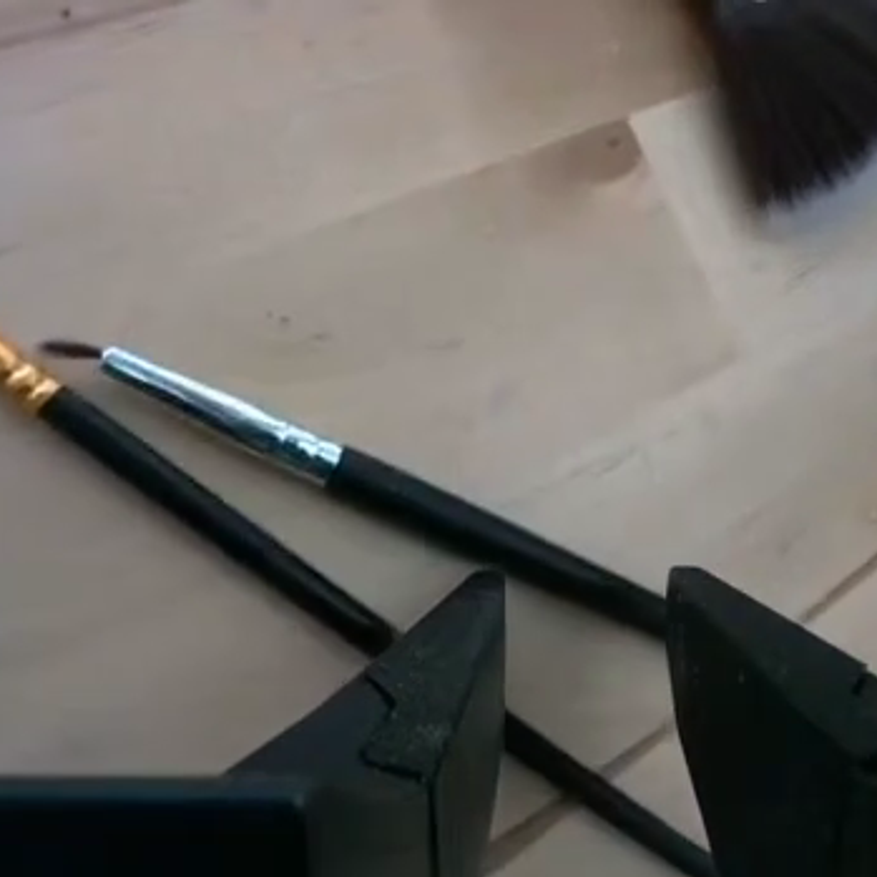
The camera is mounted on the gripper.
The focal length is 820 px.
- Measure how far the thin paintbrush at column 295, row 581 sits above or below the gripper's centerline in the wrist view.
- Go 0.7 cm up.
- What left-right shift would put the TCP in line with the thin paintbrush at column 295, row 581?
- About 3.7 cm to the left.
